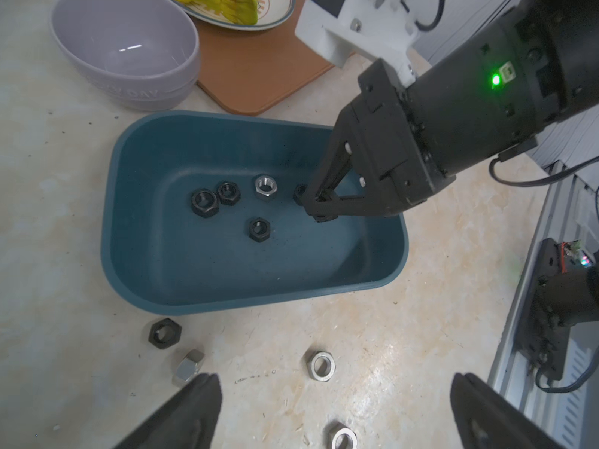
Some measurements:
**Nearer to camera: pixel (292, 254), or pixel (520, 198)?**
Pixel (292, 254).

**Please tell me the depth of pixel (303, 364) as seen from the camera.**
0.232m.

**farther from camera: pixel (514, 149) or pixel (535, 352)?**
Pixel (535, 352).

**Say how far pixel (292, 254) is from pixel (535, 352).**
0.324m.

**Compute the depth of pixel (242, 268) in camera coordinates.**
0.253m.

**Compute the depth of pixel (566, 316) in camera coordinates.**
0.282m.

